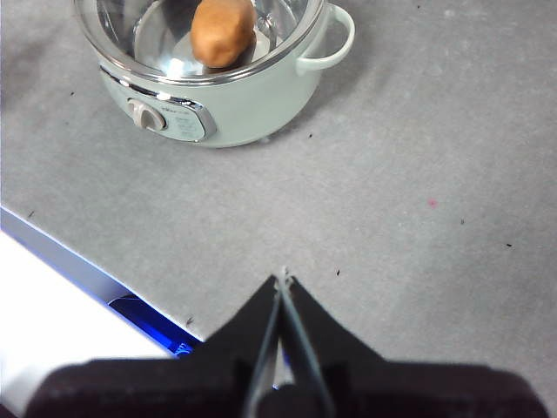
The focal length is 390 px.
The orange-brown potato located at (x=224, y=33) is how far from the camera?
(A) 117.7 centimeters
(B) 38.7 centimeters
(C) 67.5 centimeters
(B) 38.7 centimeters
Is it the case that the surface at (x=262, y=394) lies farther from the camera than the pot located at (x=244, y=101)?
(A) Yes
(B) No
(B) No
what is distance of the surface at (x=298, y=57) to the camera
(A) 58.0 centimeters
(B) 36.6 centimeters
(B) 36.6 centimeters
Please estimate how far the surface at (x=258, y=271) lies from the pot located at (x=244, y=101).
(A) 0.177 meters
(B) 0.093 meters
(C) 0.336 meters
(A) 0.177 meters
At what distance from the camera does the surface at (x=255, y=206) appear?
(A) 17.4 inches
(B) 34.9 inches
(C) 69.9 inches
(A) 17.4 inches
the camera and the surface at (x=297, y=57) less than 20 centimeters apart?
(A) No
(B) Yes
(A) No
